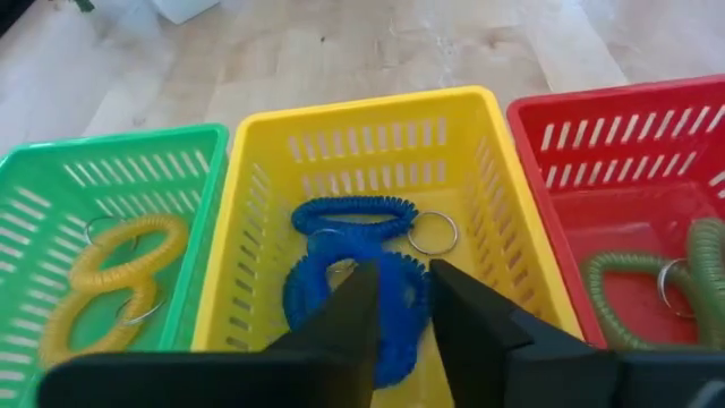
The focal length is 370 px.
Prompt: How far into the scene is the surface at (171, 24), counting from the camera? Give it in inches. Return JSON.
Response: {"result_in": 13.3}

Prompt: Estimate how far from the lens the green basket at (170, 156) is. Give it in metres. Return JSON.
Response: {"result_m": 0.177}

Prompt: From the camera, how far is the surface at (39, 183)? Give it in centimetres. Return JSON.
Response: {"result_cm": 18.0}

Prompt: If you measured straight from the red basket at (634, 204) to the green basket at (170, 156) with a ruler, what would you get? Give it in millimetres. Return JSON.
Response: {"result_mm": 227}

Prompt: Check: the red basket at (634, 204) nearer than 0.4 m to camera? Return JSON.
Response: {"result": true}

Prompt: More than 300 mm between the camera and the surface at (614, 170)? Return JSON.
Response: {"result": false}

